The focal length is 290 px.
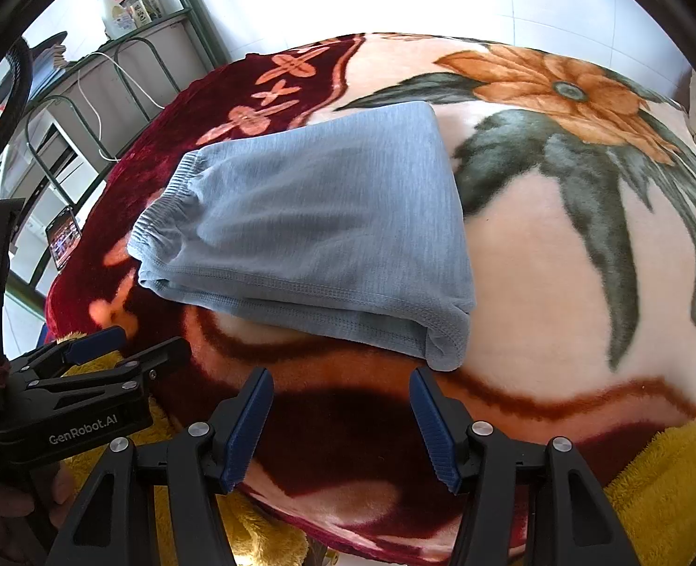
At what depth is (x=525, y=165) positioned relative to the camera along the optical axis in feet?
0.70

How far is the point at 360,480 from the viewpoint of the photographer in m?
0.14

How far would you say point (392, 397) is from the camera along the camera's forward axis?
14.9 cm

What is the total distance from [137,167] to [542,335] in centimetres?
57.6

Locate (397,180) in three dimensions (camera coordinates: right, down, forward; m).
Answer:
(0.034, -0.071, 0.190)

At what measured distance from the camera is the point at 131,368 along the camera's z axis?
102mm

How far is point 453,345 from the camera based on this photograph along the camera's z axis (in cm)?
13.8

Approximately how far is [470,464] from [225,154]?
1.012 ft

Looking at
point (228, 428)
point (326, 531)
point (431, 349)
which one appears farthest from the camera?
point (326, 531)

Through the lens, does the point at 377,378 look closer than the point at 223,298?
Yes

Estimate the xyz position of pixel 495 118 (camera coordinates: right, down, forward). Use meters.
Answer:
(0.172, -0.195, 0.266)

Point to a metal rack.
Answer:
[126, 76]

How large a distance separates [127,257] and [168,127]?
0.34m

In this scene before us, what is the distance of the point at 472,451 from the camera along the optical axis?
67 millimetres

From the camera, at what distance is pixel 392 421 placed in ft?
0.47

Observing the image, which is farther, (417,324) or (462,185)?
(462,185)

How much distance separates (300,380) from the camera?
0.16m

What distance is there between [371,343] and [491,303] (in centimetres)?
7.7
